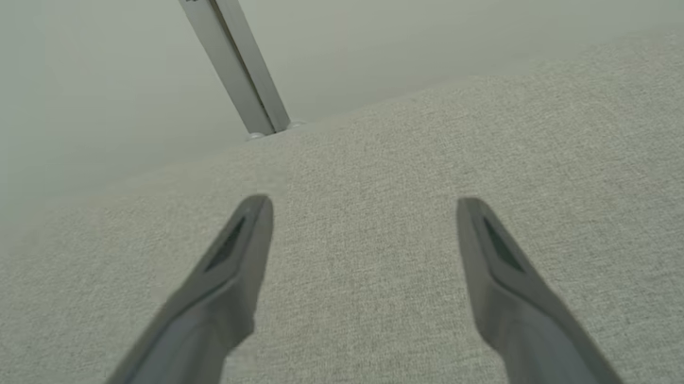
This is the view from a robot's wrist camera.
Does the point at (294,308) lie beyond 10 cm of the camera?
Yes
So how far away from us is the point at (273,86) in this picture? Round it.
73 cm
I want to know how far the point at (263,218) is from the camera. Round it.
10 cm
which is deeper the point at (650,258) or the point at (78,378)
The point at (78,378)
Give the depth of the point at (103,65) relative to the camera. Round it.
71 cm
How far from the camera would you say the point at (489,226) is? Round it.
10 cm
